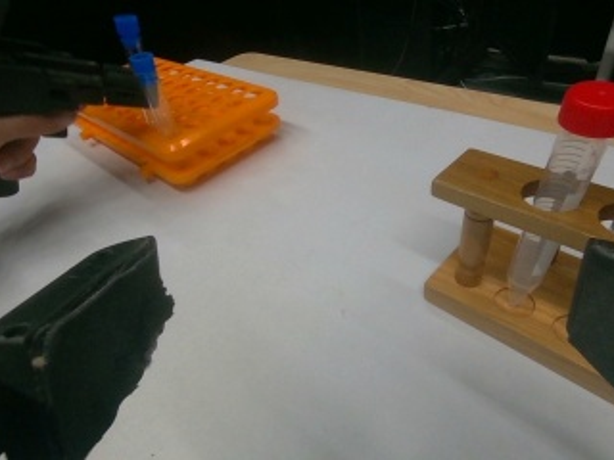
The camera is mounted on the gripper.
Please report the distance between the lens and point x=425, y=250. About 27.1 cm
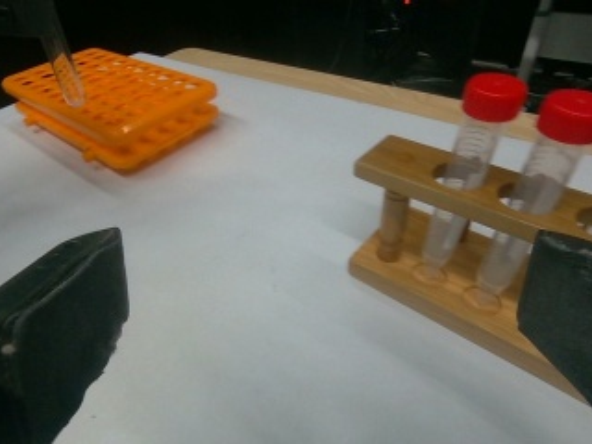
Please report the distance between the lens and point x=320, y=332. About 22.8 cm
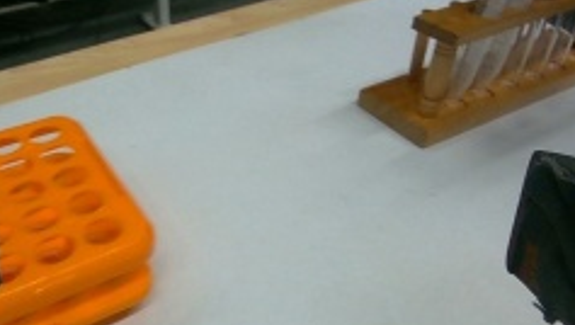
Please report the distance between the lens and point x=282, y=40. About 51.3 cm
